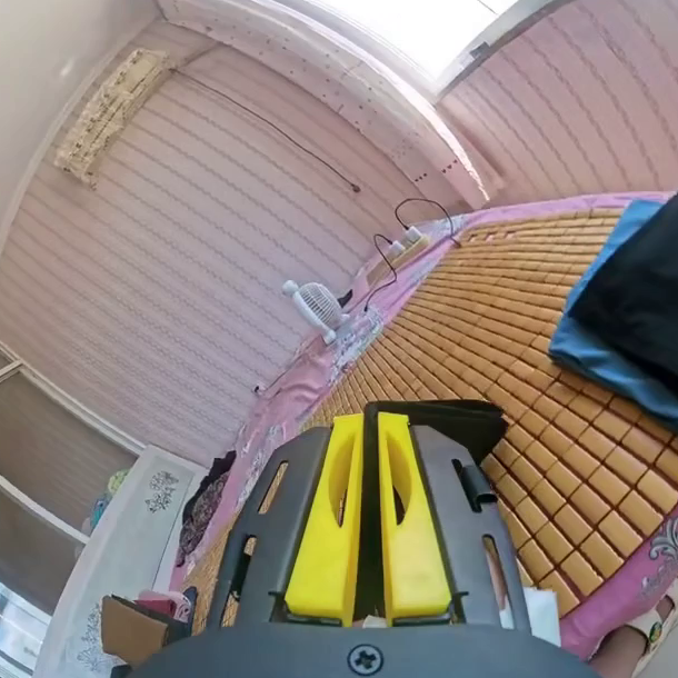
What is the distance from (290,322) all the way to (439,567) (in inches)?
80.35

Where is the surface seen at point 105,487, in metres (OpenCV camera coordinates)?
(-1.621, 0.880, 1.617)

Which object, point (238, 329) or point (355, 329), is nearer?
point (355, 329)

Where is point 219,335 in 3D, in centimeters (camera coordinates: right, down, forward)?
(-78.5, -4.9, 200.5)

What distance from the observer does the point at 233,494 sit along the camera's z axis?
1210 mm

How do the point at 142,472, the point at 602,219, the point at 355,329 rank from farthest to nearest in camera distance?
the point at 142,472 > the point at 355,329 > the point at 602,219

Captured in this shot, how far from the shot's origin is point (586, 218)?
460 mm

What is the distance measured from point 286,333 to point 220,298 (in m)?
0.486

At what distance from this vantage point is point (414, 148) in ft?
5.784

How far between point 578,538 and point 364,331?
3.098 ft

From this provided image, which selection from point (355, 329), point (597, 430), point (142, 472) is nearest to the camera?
point (597, 430)

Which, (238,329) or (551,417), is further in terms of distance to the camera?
(238,329)

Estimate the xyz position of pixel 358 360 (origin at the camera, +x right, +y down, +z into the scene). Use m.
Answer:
(0.058, 0.064, 0.951)

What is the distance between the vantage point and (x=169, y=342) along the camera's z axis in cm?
195.7

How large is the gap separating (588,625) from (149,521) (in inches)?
82.19

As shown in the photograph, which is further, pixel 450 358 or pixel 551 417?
pixel 450 358

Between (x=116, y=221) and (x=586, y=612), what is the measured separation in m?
2.543

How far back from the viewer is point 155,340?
76.33 inches

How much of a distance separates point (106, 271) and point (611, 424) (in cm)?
246.7

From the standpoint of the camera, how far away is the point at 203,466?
2167 mm

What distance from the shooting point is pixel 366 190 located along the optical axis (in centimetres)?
195.8

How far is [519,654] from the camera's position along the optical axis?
0.029 metres

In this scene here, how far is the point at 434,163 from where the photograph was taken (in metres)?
1.439
